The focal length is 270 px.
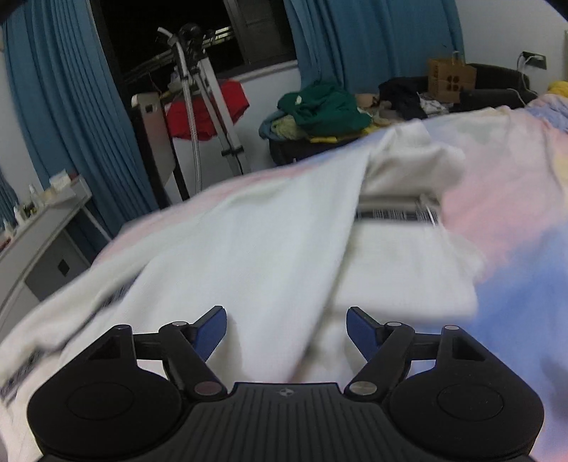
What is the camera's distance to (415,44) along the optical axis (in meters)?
1.300

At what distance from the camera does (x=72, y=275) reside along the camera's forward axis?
144.4 cm

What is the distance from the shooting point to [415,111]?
3.542ft

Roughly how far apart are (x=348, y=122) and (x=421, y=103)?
1.697ft

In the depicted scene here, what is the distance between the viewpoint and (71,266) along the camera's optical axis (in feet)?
4.756

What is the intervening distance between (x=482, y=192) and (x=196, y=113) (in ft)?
3.743

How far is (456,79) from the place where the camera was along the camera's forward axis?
1.235 m

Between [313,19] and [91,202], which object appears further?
[91,202]

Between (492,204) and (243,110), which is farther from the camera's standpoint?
(243,110)

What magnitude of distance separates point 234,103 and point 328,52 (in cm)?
71.7

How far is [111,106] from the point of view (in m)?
1.195

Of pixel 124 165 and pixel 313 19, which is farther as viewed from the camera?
pixel 124 165

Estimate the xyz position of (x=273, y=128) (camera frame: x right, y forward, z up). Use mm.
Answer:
(-83, 1348, 653)

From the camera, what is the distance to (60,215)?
1.047 m

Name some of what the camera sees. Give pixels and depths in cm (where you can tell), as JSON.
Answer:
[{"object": "black-and-white printed band", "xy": [394, 214]}, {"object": "white garment", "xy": [249, 256]}, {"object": "bed", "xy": [515, 220], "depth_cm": 23.0}]

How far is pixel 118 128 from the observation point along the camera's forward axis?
1.287m

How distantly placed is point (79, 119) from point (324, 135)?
1.540m

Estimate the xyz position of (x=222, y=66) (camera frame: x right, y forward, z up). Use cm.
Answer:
(-45.6, 148.6, 124.5)
